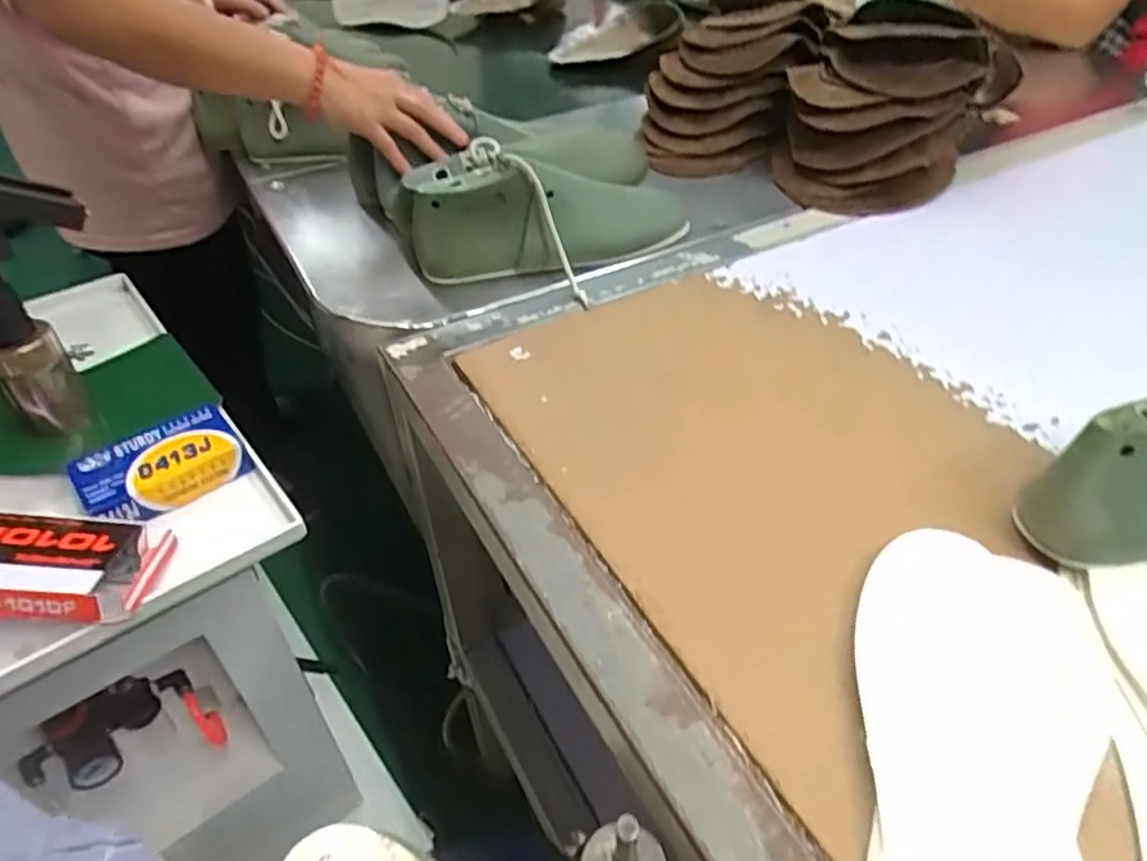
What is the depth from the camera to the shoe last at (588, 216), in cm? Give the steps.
Edge pixels: (406, 235), (681, 204)
Actual size across the line of sight ≈ 24.8 cm
Apparent size = sqrt((681 - 406)^2 + (235 - 204)^2) = 277 px
Focal length ≈ 730 px
Depth = focal length * actual size / apparent size = 730 * 24.8 / 277 = 65.4 cm
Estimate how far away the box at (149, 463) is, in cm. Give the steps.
Edge pixels: (81, 504), (240, 435)
Actual size across the line of sight ≈ 14.0 cm
Apparent size = sqrt((240 - 81)^2 + (504 - 435)^2) = 173 px
Depth = focal length * actual size / apparent size = 730 * 14.0 / 173 = 59.1 cm
